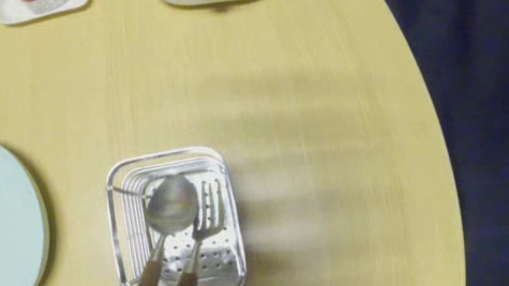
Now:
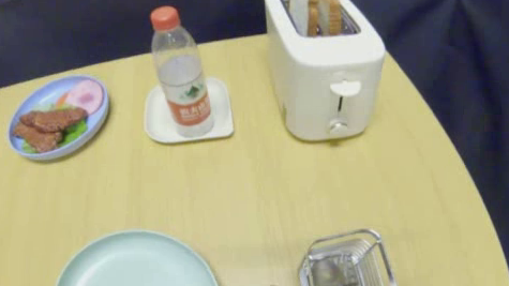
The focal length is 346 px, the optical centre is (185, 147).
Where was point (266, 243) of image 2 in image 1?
[112, 135]
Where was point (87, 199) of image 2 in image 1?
out of view
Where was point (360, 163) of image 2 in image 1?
[251, 37]
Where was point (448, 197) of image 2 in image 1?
[380, 95]
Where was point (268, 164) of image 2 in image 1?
[124, 40]
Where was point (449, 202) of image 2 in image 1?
[381, 103]
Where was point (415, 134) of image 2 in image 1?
[339, 6]
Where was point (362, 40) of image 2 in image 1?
out of view
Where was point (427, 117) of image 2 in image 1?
out of view
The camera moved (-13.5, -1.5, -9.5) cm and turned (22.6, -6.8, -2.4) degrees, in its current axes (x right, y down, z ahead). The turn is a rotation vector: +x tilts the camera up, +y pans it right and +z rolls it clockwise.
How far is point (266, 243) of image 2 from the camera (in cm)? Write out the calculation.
Same point in image 1: (112, 135)
Lens distortion: too large to triangulate
Depth by eye ≈ 39.4 cm
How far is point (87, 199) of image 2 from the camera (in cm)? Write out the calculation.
Same point in image 1: out of view, so can't triangulate
Depth by eye ≈ 49.0 cm
